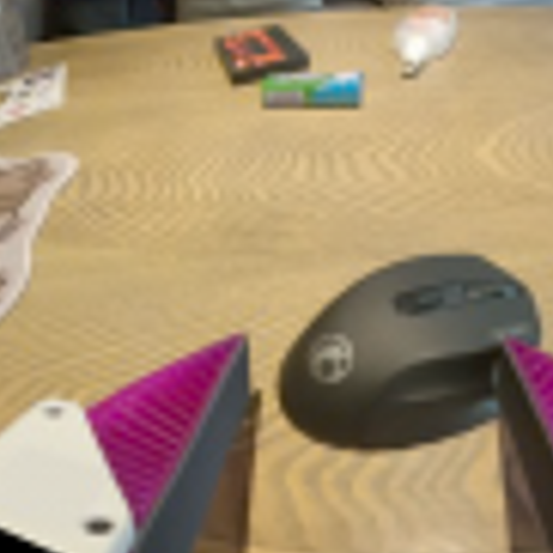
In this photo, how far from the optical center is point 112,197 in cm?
37.7

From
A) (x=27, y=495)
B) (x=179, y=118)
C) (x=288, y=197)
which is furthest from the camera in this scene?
(x=179, y=118)

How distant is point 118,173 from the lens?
1.312 feet

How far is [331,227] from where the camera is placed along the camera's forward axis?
0.31m

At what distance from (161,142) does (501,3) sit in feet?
3.23

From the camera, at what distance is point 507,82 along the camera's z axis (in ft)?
1.36

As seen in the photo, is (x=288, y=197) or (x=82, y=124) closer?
(x=288, y=197)

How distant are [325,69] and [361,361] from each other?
14.70 inches

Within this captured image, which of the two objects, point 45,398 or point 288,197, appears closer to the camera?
point 45,398

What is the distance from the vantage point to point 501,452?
19.1 centimetres

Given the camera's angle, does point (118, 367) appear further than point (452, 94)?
No

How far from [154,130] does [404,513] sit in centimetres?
37.0

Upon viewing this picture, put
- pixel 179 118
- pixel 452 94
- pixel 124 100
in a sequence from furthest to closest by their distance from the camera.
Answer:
pixel 124 100 → pixel 179 118 → pixel 452 94

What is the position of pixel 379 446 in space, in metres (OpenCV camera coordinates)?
(0.038, 0.069, 0.203)

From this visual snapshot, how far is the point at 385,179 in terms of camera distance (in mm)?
338

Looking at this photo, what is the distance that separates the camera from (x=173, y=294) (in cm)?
29.3

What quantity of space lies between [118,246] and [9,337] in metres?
0.10

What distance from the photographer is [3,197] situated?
401mm

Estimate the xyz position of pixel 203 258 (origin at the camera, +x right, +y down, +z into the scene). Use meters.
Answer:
(-0.043, -0.010, 0.310)

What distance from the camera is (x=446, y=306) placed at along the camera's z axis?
0.656 feet

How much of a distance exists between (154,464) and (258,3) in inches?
57.75

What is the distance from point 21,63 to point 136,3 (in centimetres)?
79.1

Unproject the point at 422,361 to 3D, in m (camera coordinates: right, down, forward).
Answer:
(0.051, 0.032, 0.187)
